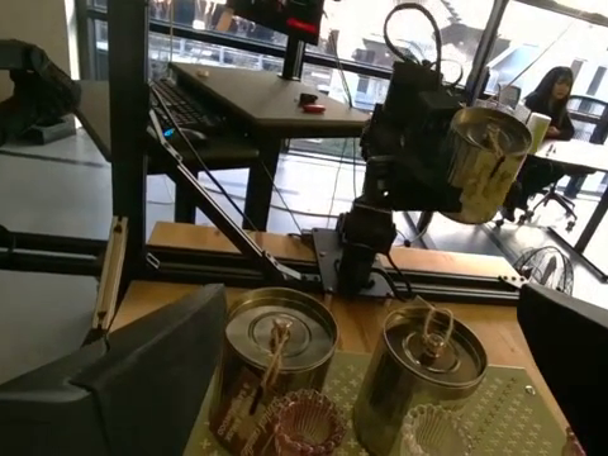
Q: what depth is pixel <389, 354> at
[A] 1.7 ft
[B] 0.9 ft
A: B
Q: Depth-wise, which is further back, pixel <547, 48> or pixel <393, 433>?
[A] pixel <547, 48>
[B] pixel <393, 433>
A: A
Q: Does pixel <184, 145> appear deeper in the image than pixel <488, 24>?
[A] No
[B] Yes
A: A
